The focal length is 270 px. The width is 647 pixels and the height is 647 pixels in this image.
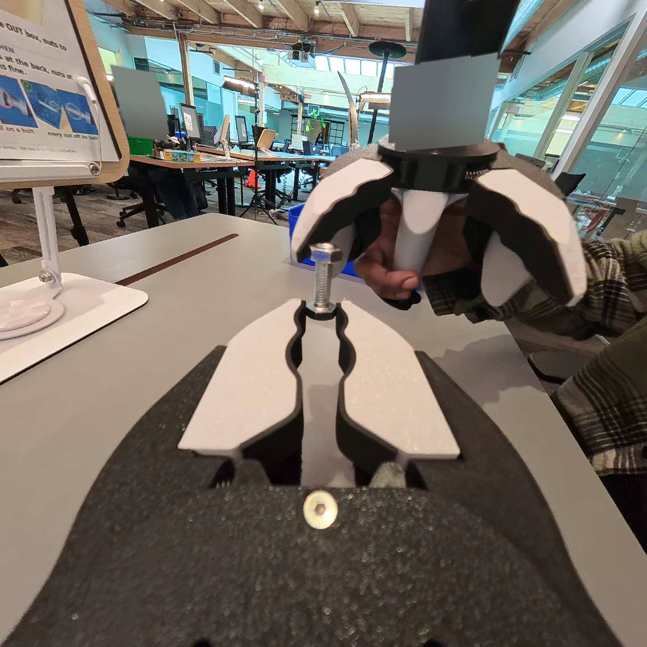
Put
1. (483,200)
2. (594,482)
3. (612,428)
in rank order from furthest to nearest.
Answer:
1. (612,428)
2. (594,482)
3. (483,200)

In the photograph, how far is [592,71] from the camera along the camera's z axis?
350.6cm

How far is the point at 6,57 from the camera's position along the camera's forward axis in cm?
23.0

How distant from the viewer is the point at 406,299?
234 millimetres

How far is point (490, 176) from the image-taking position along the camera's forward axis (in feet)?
0.47

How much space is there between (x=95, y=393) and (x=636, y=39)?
474.7cm

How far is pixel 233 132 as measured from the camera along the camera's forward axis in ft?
14.80

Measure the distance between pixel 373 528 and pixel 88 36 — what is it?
49.3cm

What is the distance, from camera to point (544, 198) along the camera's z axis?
0.12m

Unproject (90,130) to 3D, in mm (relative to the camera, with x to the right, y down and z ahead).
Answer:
(-257, -213, 300)

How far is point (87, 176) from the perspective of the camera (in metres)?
0.28

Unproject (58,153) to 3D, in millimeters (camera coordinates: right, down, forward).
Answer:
(-266, -171, 272)

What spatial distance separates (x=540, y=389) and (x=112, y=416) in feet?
1.47

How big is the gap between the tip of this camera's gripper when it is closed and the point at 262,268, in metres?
0.41

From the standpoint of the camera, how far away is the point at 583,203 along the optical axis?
3.29 m

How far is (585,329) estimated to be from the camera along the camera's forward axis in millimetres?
318

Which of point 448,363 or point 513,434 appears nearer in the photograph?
point 513,434

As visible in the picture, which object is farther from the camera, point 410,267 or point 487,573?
point 410,267

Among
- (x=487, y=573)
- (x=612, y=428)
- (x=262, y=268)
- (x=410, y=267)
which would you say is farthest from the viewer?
(x=262, y=268)

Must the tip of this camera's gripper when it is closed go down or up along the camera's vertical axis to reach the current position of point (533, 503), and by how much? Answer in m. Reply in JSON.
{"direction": "down", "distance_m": 0.046}

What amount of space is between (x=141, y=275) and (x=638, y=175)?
15.253ft

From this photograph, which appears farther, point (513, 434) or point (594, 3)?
point (594, 3)

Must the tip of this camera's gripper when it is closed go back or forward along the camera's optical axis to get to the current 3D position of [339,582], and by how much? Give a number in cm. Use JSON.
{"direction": "back", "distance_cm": 10.2}

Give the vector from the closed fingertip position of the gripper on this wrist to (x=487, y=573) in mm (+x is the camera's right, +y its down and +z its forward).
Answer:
(27, 49, -101)

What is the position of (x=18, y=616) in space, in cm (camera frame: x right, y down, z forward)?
(-14.7, 14.1, 13.1)

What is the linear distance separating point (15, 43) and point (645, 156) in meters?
4.76

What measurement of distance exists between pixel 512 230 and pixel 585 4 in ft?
19.42
